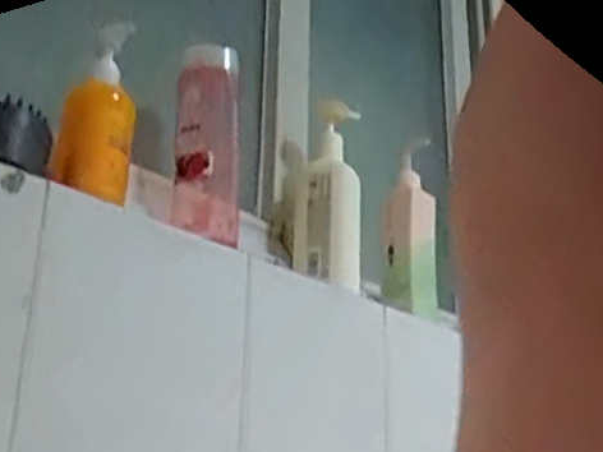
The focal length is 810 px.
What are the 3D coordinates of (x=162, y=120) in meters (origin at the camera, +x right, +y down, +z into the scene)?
(-0.138, -0.105, 0.806)

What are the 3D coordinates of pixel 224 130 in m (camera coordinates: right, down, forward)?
(-0.075, -0.092, 0.784)

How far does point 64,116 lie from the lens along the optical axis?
68.2 cm

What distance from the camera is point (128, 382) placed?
597mm

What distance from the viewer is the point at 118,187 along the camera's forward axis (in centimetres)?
66.8

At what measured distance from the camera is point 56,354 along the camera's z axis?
0.548m

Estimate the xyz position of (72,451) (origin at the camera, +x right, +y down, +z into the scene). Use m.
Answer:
(-0.154, 0.152, 0.544)

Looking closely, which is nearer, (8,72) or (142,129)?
(8,72)

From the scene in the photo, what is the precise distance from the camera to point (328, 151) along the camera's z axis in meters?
0.938

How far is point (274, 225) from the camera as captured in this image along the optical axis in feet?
3.050

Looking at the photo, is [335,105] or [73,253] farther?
[335,105]

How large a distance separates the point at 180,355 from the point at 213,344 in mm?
39

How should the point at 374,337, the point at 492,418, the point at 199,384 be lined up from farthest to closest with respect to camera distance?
the point at 374,337, the point at 199,384, the point at 492,418

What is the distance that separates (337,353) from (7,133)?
38.3cm

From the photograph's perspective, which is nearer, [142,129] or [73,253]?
[73,253]

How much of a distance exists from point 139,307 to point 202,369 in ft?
0.247

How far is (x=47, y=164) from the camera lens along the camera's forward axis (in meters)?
0.633

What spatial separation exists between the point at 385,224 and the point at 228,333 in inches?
14.97

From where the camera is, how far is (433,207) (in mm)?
1057

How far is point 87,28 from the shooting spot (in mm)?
749

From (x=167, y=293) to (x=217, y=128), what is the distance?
0.198 meters

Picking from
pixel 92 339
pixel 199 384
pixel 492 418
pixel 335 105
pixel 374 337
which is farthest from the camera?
pixel 335 105

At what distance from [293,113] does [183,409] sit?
49.2 centimetres
